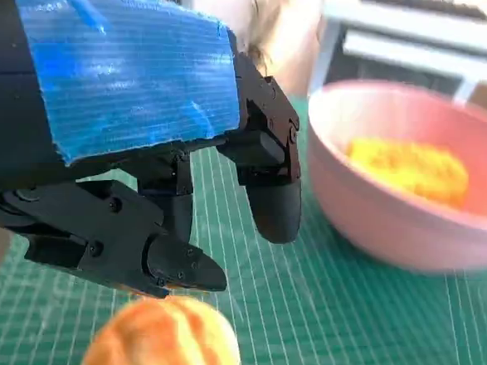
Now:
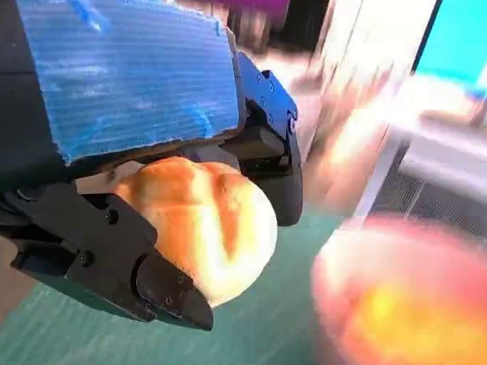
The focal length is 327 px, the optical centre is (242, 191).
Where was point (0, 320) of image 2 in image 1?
[11, 251]
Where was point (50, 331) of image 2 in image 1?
hidden
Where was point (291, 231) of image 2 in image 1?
hidden
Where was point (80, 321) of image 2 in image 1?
hidden
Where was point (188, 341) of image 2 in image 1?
[201, 233]
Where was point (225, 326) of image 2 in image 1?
[229, 215]
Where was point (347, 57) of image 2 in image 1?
out of view
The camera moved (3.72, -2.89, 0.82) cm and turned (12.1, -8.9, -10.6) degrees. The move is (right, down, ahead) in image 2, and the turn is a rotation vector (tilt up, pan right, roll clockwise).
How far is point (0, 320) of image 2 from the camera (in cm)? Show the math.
Same point in image 1: (11, 251)
Lens distortion: small
With the camera's turn undone = (11, 251) rotated by (-12.1, 8.9, 10.6) degrees = (59, 278)
Shift in x = 59 - 0 = 59 px
Pixels from centre = 59 - 242 = -183 px
Depth = (focal length * move right - pixels from centre * move ahead) / shift = (327 * 3.72 - (-183) * 0.82) / 59 = (1216.44 - (-150.06)) / 59 = 1366.5 / 59 = 23.2 cm
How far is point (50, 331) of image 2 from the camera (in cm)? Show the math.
Same point in image 1: hidden, so can't triangulate
Depth by eye ~ 23.2 cm
